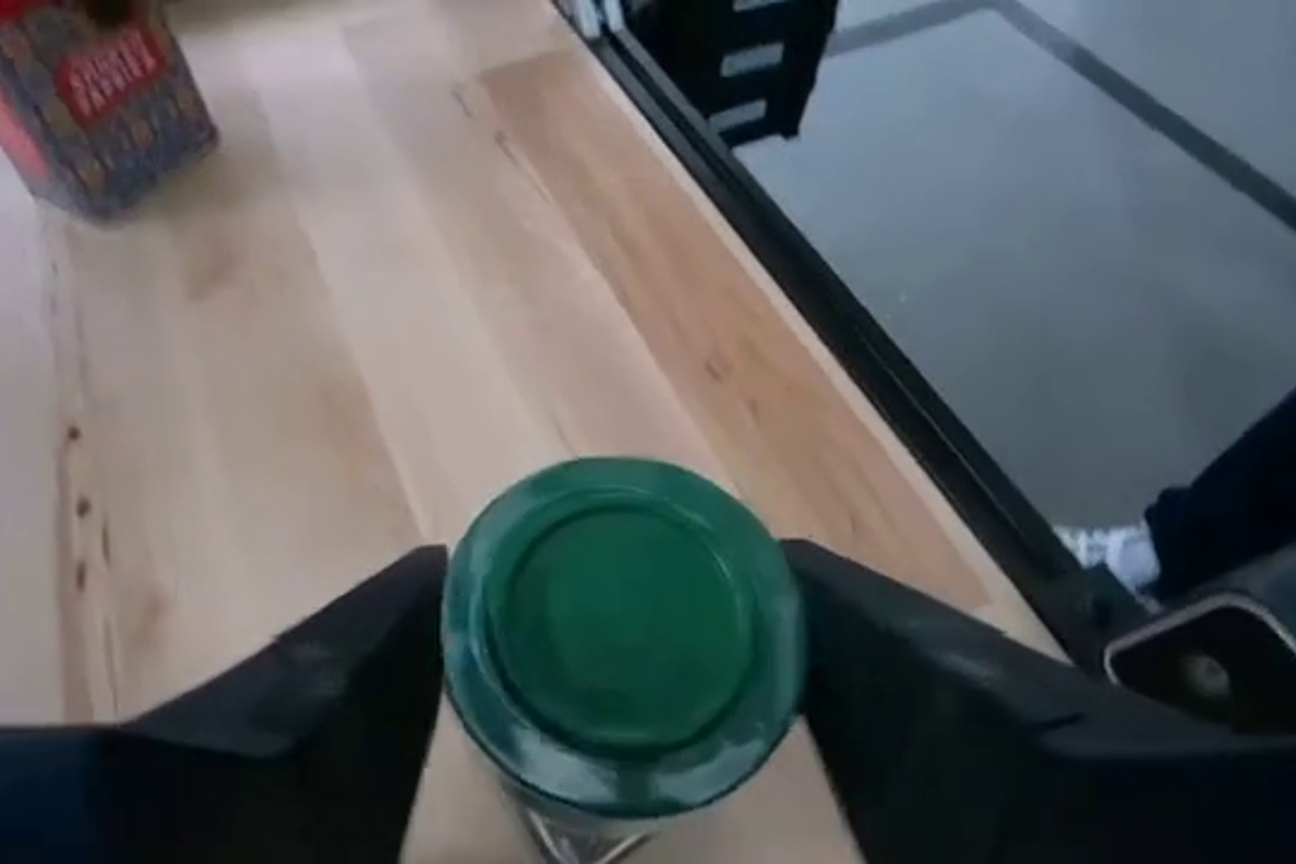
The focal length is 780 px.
Q: Suppose a fan blew on the red boxy container seen at (68, 68) from the side that faces away from the centre of the picture. Which way would it get pushed, left or right?
A: right
Q: On which side should I place a label so it stays clear of the red boxy container seen at (68, 68), right or left?
A: right
